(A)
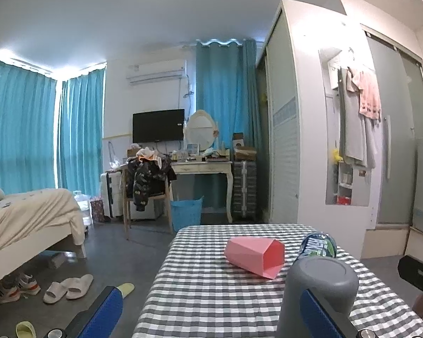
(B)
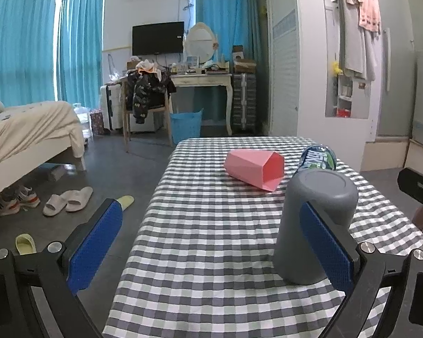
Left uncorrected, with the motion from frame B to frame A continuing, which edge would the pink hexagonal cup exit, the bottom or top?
bottom
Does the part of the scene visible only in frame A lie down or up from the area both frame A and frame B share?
up
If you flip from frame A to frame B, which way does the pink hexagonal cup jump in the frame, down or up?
up
